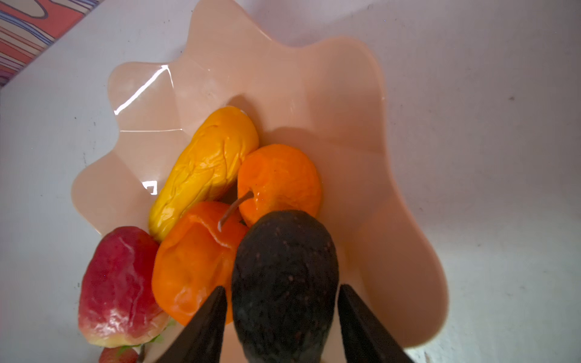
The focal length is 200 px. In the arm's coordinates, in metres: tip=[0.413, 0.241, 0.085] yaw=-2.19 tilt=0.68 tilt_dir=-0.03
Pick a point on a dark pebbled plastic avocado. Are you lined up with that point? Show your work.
Dark pebbled plastic avocado: pixel (284, 270)
Going straight down, the gripper lands at: (278, 296)
Offset right in the image ≈ 0.008 m
Offset up in the image ≈ 0.016 m
Image right, in the arm's axes = (cos(yaw), sin(yaw)) = (cos(-2.19), sin(-2.19)) = (-0.580, -0.814)
Image up, in the arm's axes = (-sin(yaw), cos(yaw)) = (0.814, -0.580)
Move = offset right × image right + offset up × image up = 0.008 × (-0.580, -0.814) + 0.016 × (0.814, -0.580) = (0.008, -0.016) m
New position = tip + move = (0.413, 0.241) + (0.008, -0.016) = (0.421, 0.225) m
Distance to move = √(0.008² + (-0.016)²) = 0.018 m
Lined up (within 0.02 m)? 0.018 < 0.02, so yes
